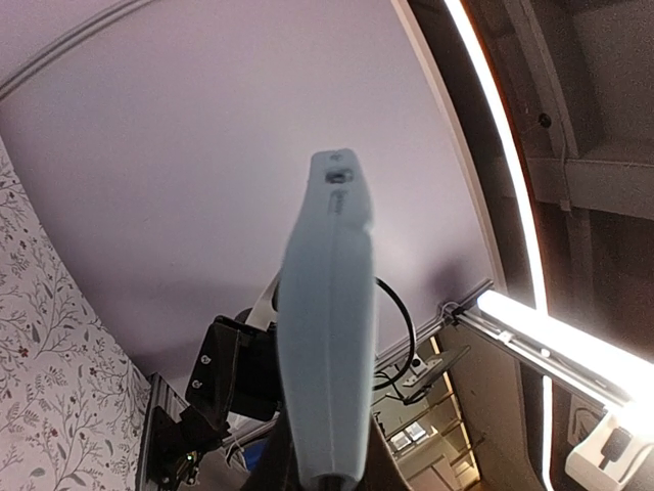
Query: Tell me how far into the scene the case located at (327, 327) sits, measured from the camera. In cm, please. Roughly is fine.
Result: 5
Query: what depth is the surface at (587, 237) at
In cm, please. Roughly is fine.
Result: 209
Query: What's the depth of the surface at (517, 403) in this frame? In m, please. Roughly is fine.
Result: 3.43
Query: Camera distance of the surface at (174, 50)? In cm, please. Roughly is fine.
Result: 59
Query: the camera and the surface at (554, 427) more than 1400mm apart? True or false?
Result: True
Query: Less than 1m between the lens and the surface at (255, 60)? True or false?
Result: True
